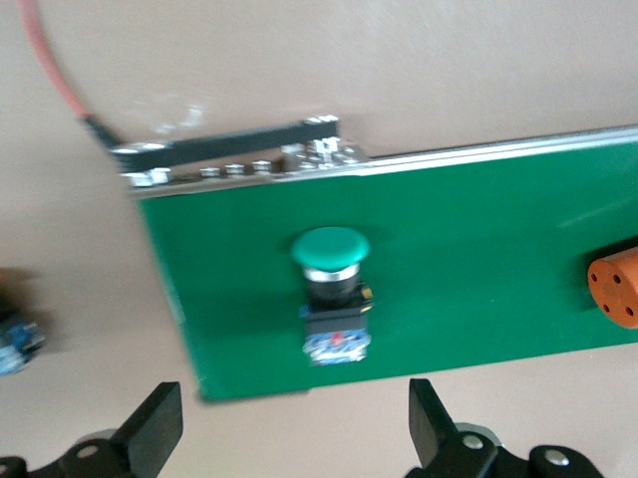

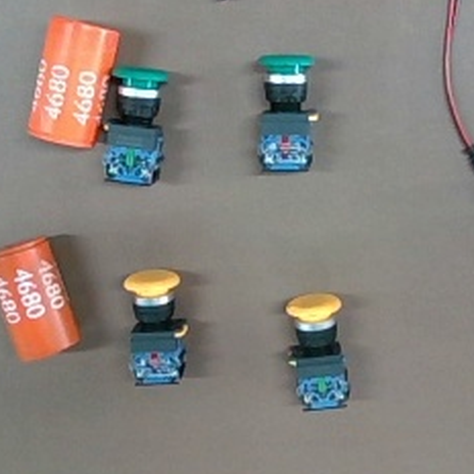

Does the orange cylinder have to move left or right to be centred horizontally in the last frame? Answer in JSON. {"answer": "right"}
